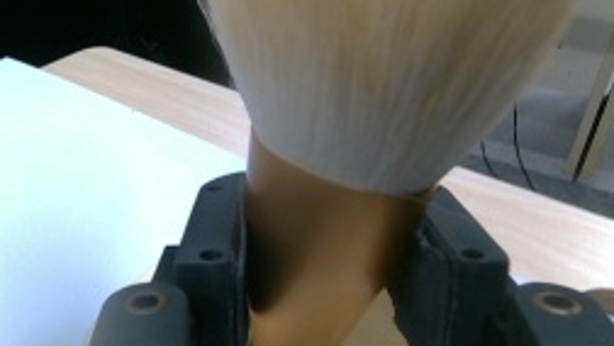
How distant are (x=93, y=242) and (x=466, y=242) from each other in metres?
0.263

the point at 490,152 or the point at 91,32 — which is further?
the point at 490,152

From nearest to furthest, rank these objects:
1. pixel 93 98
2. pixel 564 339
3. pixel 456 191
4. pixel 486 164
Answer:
pixel 564 339, pixel 456 191, pixel 93 98, pixel 486 164

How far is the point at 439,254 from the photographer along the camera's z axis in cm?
8.0

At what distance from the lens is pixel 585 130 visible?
136.1cm

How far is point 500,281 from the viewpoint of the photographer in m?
0.076

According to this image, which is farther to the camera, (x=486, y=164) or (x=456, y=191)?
(x=486, y=164)

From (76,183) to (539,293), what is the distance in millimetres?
326

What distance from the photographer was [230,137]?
1.383 ft

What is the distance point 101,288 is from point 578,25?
1265mm

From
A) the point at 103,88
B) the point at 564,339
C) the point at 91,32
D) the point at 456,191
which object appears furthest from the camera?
the point at 91,32

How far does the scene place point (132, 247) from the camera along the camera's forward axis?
294mm

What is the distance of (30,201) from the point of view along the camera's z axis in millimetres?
327

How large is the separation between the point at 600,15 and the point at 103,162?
1.196 meters

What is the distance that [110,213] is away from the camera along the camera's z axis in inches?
12.54

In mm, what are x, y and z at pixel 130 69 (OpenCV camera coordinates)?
(-179, -105, 527)

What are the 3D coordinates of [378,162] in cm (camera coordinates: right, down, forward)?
(1.0, -0.1, 7.3)

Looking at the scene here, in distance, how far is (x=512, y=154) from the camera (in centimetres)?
151.8

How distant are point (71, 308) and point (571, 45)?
4.255 feet

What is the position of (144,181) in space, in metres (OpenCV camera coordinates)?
(-0.107, 0.006, 0.344)

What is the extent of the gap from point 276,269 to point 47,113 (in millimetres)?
392

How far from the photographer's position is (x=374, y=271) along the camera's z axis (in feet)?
0.294

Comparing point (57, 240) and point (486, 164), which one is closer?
point (57, 240)
